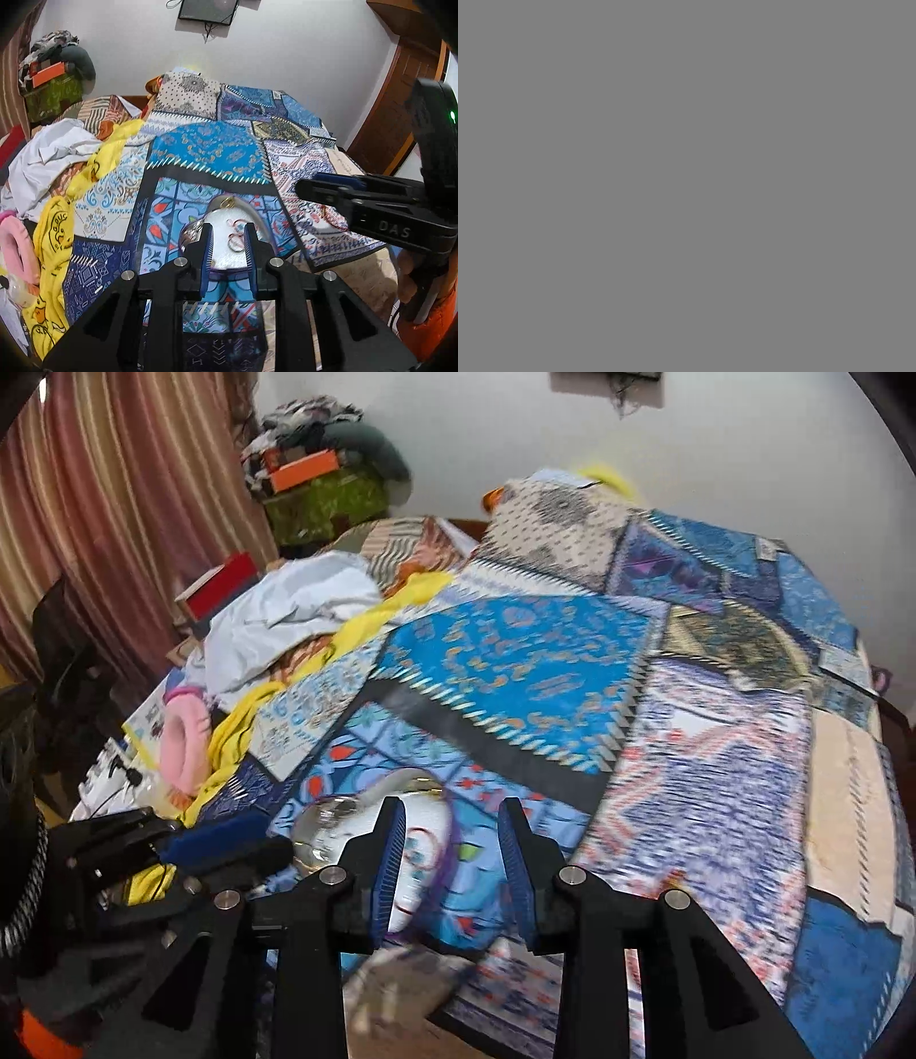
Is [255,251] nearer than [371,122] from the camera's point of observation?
Yes

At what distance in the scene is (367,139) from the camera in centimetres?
161.0

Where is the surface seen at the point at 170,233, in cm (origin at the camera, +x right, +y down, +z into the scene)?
(-7.1, 5.9, 19.7)

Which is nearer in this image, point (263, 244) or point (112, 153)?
point (263, 244)

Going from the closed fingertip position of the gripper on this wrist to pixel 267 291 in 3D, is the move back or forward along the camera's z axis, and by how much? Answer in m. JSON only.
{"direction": "back", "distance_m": 0.066}

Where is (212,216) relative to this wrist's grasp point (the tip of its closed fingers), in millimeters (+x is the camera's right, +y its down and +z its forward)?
(-19, 2, 74)

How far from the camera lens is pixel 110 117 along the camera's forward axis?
684 mm

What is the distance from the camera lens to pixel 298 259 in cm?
17.1

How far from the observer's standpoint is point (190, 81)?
1.800 ft

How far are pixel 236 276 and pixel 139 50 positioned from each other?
5.207 feet

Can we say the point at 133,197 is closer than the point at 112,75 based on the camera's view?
Yes

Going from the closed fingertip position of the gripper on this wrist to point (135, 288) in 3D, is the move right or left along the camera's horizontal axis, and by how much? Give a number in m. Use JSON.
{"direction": "left", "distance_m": 0.041}

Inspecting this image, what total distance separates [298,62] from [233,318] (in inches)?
69.04

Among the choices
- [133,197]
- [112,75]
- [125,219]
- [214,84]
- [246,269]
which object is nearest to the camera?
[246,269]

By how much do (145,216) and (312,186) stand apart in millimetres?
190

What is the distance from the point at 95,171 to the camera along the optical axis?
0.986 feet

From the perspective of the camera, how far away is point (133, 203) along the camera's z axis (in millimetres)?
226

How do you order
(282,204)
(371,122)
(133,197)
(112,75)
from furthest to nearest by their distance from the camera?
(371,122), (112,75), (282,204), (133,197)

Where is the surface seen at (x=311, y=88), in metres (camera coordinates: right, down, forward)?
(0.814, -0.960, 1.420)

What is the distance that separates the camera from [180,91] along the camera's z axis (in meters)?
0.53

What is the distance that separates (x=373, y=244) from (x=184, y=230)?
25.7cm

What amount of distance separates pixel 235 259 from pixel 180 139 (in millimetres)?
226

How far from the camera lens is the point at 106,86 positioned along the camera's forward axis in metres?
1.09

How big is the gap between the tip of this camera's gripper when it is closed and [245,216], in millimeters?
82

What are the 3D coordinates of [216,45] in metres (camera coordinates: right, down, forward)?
(-0.105, -1.100, 1.067)

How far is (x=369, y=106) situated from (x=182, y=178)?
2.44m

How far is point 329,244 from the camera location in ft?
0.59
